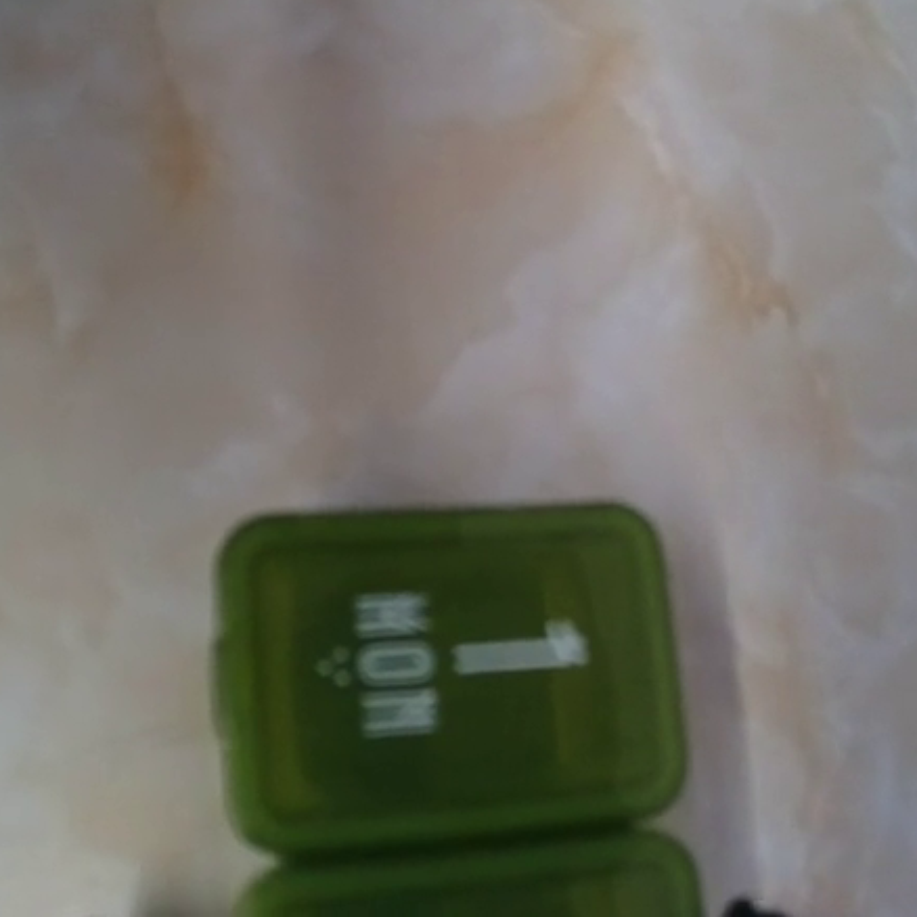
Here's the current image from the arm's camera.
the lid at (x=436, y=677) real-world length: 4.0cm.
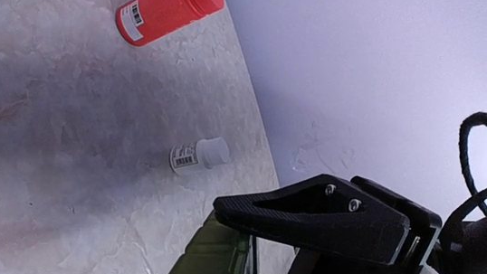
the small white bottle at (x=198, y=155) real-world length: 6.6cm.
